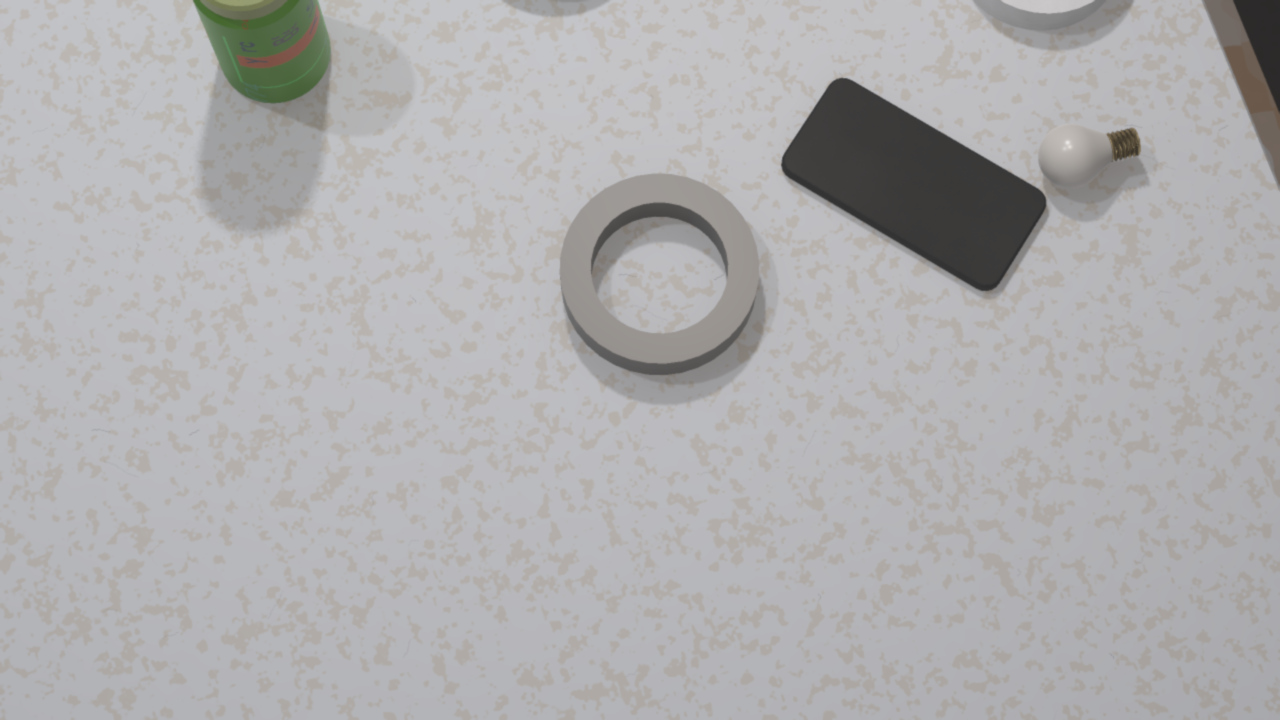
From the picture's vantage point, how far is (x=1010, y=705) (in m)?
1.26

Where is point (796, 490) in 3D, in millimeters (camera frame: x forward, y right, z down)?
(1292, 86, 71)

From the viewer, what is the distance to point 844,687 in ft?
4.14

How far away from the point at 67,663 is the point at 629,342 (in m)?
0.35

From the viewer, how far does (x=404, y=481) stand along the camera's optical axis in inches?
50.89

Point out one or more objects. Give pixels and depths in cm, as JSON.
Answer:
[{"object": "phone", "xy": [914, 184], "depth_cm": 133.3}, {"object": "bulb", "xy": [1083, 153], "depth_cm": 130.9}]

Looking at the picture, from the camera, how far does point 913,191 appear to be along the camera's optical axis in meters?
1.33

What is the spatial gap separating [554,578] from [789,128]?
0.959ft

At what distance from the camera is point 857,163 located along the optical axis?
52.60 inches

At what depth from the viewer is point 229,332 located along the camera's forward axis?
1.31 meters

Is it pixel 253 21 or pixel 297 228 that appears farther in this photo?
pixel 297 228

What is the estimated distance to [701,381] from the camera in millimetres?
1309

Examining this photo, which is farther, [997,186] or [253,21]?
[997,186]

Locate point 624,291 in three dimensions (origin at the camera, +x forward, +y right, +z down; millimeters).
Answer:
(1323, -9, -38)

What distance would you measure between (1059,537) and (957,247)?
172 millimetres

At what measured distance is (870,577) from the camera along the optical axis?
4.198 feet

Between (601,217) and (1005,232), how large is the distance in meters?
0.23
